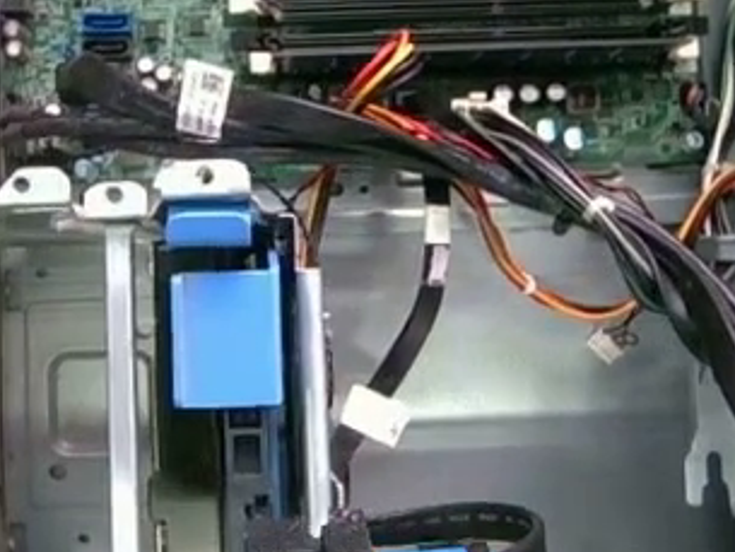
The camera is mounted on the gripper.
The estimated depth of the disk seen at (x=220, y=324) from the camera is 18.5 cm.
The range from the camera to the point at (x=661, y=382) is 35.9 cm.
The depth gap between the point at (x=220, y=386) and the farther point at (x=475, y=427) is 16.6 cm.
